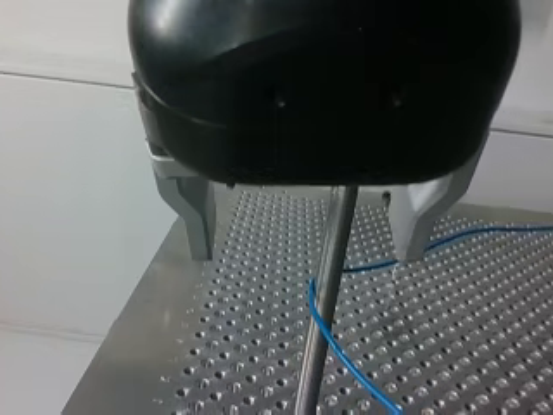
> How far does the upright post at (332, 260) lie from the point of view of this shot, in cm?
around 24.0 cm
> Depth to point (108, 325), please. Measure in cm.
around 139.5 cm
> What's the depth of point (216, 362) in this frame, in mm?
around 344 mm
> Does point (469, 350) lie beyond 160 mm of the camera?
yes
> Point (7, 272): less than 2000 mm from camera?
yes
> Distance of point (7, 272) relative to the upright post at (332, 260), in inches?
around 52.0 in
